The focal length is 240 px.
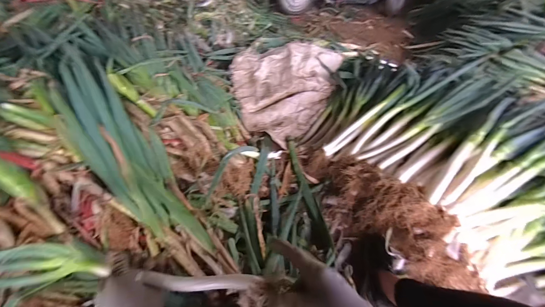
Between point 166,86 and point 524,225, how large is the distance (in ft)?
4.028

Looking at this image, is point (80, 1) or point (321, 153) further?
point (80, 1)

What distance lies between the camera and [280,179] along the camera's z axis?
0.947 meters

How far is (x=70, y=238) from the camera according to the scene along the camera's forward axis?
2.050 ft

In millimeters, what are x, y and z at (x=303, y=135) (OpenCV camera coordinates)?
(152, -87, 1160)

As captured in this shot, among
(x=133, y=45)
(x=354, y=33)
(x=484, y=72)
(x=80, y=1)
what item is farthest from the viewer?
(x=354, y=33)

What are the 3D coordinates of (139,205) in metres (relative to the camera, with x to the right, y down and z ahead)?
(-0.374, 0.144, 0.659)

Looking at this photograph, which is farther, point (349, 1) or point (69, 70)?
point (349, 1)

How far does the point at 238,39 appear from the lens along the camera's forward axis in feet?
5.046

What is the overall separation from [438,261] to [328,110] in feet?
2.648

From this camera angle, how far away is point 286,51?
140.6cm

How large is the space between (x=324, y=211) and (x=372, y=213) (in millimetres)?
179

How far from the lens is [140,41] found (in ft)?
2.956

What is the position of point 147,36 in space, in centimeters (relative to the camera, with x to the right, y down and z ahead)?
(-49.4, -46.1, 92.7)

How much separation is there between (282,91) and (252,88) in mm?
163

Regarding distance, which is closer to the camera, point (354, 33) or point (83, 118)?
point (83, 118)

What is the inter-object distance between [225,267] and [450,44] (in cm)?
197.0

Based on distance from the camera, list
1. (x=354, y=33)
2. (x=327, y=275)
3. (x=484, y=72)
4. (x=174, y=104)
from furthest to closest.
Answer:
(x=354, y=33) → (x=484, y=72) → (x=174, y=104) → (x=327, y=275)

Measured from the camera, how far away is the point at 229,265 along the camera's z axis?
2.150 ft

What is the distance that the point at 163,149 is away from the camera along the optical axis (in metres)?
0.716

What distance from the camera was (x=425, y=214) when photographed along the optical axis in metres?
0.671

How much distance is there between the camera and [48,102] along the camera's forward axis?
673mm

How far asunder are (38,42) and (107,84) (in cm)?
41.2
